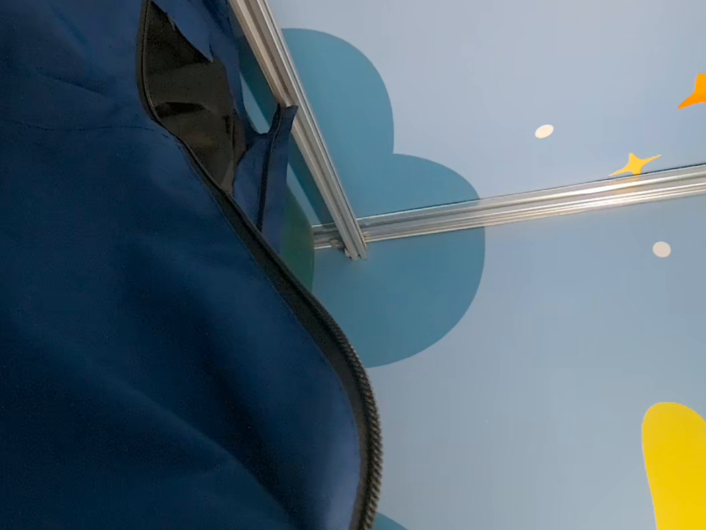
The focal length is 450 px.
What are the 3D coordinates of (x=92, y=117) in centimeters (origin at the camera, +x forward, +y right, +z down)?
(21.5, -12.8, -6.6)

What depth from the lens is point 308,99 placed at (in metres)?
0.58

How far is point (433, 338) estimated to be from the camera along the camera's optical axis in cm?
77.4

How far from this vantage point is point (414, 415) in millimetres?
735

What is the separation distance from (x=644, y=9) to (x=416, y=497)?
64.5 cm

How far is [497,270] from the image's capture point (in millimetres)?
790

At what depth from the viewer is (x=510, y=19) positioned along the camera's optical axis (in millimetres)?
541

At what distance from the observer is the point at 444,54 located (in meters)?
0.58

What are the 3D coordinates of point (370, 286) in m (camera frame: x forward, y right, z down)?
(0.835, 0.028, 0.043)

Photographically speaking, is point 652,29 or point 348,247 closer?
point 652,29

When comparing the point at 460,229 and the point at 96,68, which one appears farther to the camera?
the point at 460,229

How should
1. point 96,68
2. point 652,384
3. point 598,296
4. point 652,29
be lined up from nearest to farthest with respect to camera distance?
1. point 96,68
2. point 652,29
3. point 652,384
4. point 598,296

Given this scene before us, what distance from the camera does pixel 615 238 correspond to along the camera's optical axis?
0.77 metres

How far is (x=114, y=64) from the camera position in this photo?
9.52 inches

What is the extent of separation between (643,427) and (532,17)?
0.53 meters

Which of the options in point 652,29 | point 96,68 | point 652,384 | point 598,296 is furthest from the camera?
point 598,296

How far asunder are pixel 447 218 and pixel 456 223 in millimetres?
17

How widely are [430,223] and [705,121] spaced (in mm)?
388

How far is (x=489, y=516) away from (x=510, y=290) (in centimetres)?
32.9

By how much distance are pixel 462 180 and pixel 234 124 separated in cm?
42.0

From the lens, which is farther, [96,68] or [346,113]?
[346,113]

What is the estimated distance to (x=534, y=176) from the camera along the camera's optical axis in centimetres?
76.4

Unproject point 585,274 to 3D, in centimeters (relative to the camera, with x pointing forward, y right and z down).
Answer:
(75.4, 36.5, 1.8)
